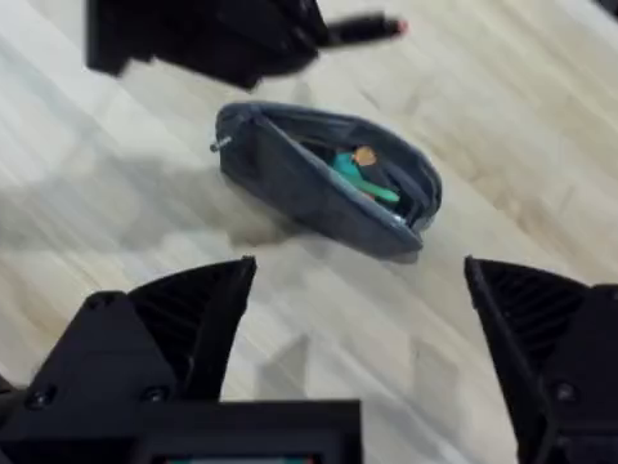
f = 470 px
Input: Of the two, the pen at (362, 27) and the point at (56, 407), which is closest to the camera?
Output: the point at (56, 407)
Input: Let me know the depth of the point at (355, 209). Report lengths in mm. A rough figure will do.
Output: 438 millimetres
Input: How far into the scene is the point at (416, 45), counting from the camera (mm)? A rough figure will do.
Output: 558 millimetres
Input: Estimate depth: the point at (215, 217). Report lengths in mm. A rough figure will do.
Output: 504 millimetres
